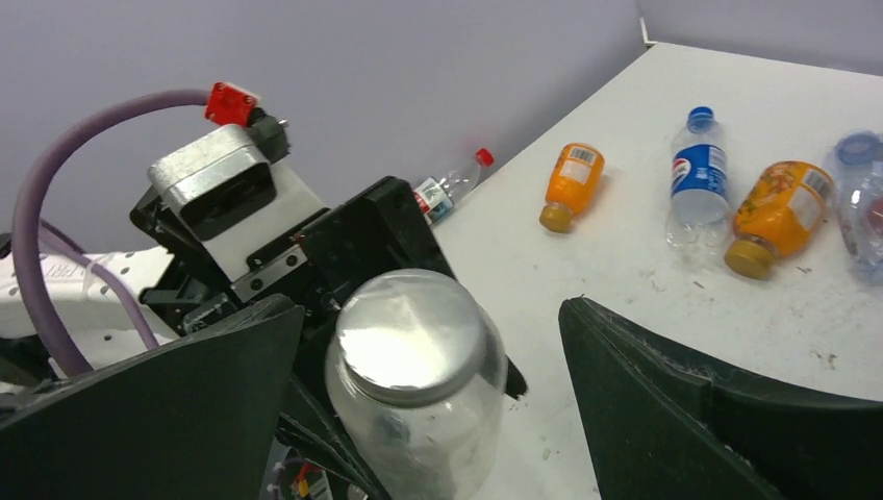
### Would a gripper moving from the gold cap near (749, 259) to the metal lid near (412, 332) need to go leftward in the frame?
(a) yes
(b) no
a

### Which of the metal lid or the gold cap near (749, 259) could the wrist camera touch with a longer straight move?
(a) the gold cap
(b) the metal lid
a

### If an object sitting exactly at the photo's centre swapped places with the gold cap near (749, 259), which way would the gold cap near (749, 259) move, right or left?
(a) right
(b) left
b

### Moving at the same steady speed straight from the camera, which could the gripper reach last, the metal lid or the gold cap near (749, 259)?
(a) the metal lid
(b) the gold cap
b

